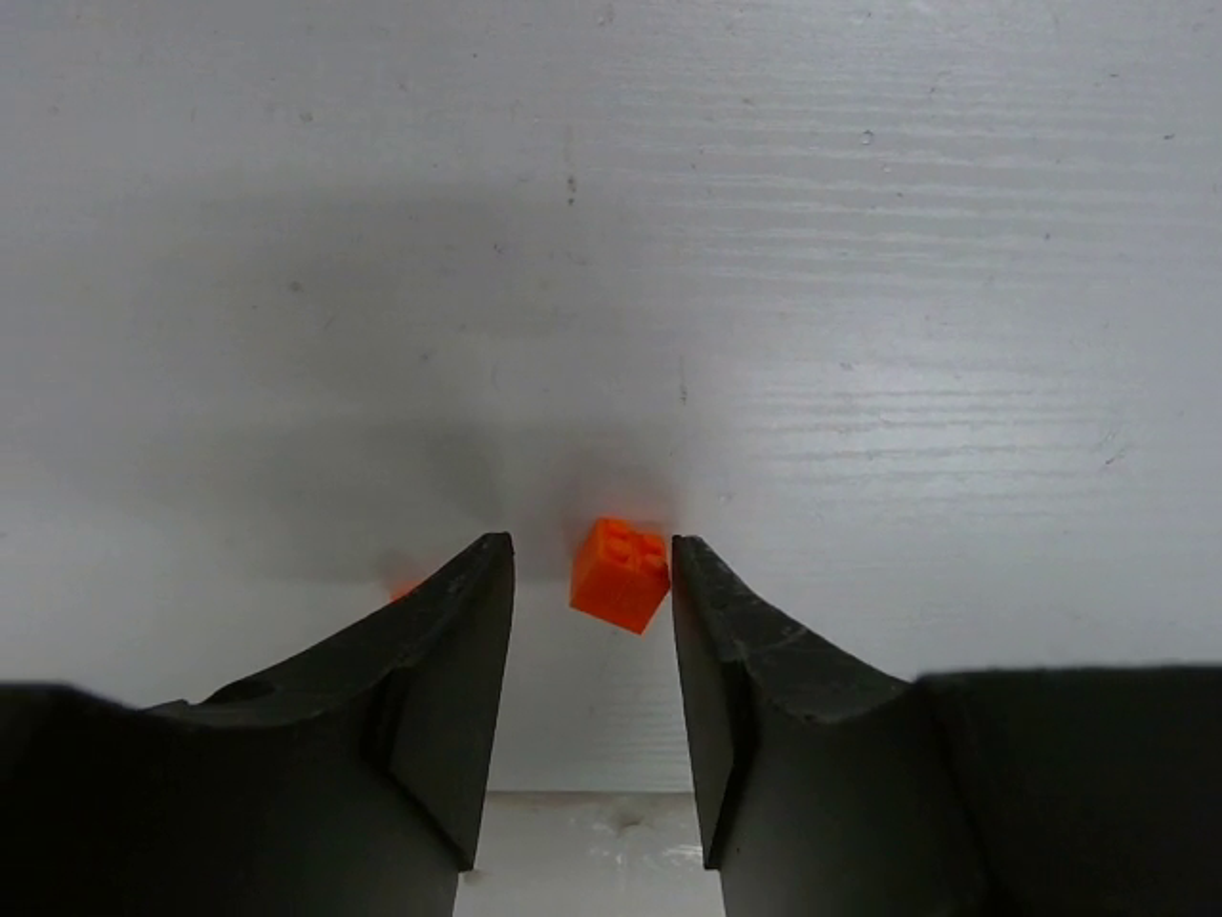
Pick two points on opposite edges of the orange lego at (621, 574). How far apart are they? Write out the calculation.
Physical size ≈ 1.9 cm
Endpoints: (603, 618), (639, 532)
Size in the image = √((639 − 603)² + (618 − 532)²) = 93 px
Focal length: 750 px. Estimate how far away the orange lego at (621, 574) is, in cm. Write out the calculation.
Distance = focal length × physical size / size in the image = 750 × 1.9 / 93 = 15.3 cm
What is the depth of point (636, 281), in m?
0.13
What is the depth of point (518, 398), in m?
0.14
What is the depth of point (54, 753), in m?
0.03
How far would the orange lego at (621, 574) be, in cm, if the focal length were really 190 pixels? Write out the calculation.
Distance = focal length × physical size / size in the image = 190 × 1.9 / 93 = 3.9 cm
